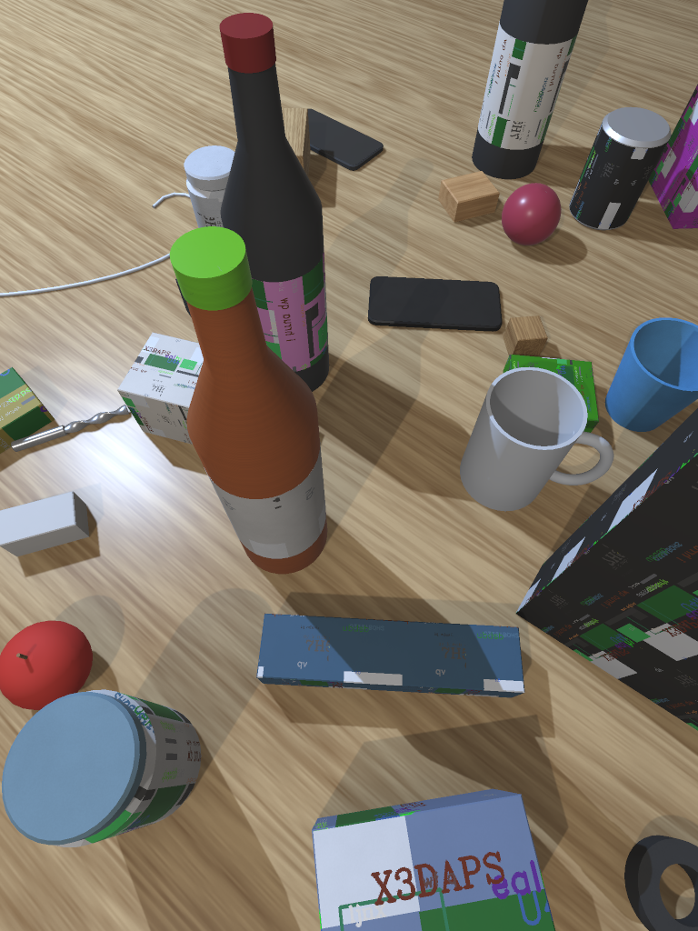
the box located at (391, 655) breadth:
1.9 in
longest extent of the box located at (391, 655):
7.5 in
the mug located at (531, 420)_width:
4.4 in
